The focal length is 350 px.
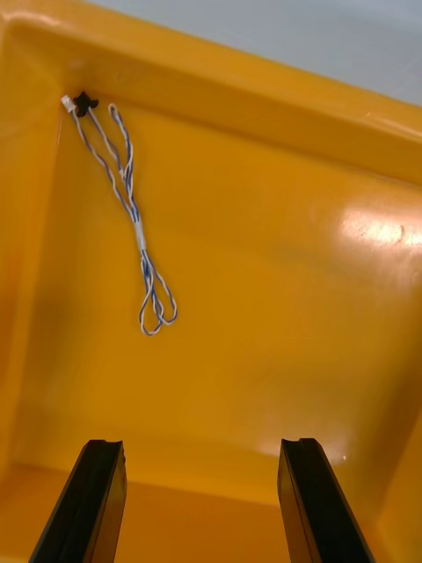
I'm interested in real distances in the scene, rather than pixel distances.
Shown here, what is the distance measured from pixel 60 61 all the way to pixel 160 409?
0.227 m

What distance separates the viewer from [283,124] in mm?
189

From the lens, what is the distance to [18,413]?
0.252m

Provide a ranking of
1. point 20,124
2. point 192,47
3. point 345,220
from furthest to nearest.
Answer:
point 345,220 → point 20,124 → point 192,47

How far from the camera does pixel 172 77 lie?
0.539 ft

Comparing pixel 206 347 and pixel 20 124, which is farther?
pixel 206 347

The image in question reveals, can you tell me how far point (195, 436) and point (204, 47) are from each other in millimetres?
249

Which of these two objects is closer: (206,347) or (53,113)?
(53,113)

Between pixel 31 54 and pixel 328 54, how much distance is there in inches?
6.76

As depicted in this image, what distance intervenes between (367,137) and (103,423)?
0.253 m

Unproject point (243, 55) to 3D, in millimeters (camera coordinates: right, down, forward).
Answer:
(17, -99, 151)

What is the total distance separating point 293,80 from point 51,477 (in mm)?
301

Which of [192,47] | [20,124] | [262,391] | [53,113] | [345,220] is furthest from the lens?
[262,391]

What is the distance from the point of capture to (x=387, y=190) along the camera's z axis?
0.769 feet

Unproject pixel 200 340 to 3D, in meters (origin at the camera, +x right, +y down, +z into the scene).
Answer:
(-0.002, 0.042, 0.248)

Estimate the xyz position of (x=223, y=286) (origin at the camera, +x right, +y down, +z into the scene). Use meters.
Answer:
(0.014, 0.003, 0.241)

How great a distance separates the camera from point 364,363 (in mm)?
260

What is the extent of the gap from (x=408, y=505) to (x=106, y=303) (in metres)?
0.279

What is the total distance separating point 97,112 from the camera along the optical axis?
213mm

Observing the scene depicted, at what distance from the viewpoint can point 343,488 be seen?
28.3 centimetres

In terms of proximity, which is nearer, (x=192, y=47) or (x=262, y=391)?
(x=192, y=47)

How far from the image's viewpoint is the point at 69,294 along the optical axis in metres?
0.236

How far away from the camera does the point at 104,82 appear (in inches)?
7.53
